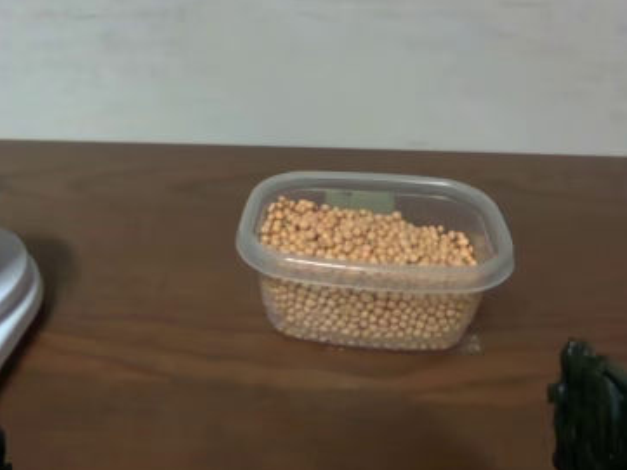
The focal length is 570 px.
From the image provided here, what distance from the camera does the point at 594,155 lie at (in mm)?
625

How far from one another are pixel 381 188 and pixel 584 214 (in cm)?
22.5

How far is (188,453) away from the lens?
289 millimetres

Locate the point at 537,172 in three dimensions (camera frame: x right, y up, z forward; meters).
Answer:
(0.223, 0.063, 0.589)

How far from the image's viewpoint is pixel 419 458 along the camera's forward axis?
295 millimetres

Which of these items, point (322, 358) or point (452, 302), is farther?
point (322, 358)

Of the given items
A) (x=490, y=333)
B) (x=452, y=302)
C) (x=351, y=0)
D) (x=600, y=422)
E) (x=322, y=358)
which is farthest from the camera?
(x=351, y=0)

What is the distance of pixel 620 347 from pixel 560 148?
0.304 metres

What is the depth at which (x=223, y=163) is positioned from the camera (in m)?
0.585

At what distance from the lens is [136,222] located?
48.0 cm

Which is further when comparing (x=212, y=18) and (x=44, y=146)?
(x=44, y=146)

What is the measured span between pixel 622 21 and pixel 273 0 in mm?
330

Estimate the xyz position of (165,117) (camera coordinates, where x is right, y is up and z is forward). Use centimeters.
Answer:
(-16.4, 13.1, 60.8)

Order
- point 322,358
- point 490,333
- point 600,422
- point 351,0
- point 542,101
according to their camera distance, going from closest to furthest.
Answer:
1. point 600,422
2. point 322,358
3. point 490,333
4. point 351,0
5. point 542,101

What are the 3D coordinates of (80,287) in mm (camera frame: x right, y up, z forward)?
(-171, -38, 400)

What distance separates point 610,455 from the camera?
0.259 feet

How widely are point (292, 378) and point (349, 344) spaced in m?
0.043

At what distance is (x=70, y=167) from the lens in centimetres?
56.7

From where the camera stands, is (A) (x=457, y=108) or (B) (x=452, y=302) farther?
(A) (x=457, y=108)

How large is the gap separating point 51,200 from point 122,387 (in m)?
0.259

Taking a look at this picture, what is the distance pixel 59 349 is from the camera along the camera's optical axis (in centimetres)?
34.5

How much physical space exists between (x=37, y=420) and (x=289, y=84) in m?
0.409

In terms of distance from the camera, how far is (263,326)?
0.373 m
